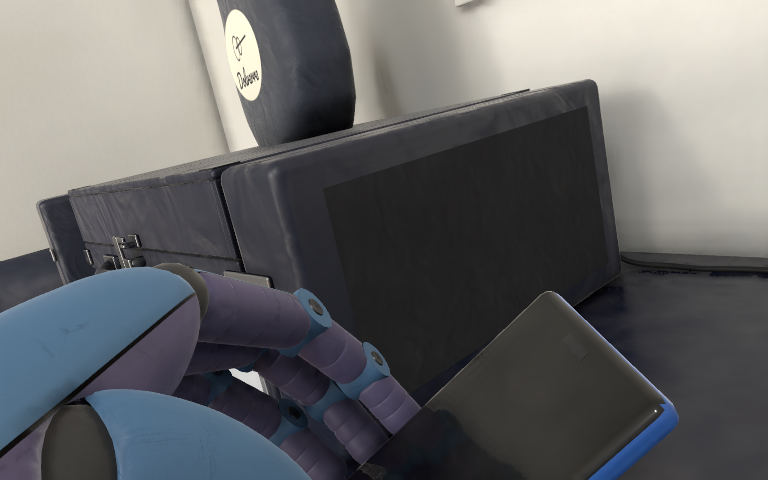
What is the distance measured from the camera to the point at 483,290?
413 millimetres

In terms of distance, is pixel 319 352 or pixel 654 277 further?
pixel 654 277

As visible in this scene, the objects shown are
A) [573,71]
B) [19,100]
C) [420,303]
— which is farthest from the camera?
[19,100]

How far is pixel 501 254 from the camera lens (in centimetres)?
42.5

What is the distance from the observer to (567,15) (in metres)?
0.59

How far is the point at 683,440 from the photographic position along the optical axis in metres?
0.31

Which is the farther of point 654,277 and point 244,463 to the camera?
point 654,277

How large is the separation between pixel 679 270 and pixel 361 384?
1.446 feet

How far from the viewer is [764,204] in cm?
51.3

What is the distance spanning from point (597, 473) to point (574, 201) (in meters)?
0.38

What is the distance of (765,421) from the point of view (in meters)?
0.31

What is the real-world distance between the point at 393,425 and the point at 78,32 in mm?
1077

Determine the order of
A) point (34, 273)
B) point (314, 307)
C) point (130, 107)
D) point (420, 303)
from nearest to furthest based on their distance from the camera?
point (314, 307), point (420, 303), point (34, 273), point (130, 107)

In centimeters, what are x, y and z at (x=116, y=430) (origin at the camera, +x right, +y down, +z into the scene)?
(-3.6, 2.6, 7.9)

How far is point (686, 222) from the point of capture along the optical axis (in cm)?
56.7

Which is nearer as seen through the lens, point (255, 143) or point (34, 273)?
point (34, 273)

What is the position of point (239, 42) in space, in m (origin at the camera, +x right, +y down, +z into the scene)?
(-0.149, -0.204, 0.604)

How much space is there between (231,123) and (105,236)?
644 mm

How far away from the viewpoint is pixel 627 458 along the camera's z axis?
0.413ft

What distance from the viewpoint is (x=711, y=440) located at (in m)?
0.30

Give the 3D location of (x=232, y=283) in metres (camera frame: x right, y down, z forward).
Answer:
(-0.038, 0.011, 0.148)

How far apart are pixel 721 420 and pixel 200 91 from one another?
109.2 centimetres

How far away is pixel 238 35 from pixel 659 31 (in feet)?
1.33
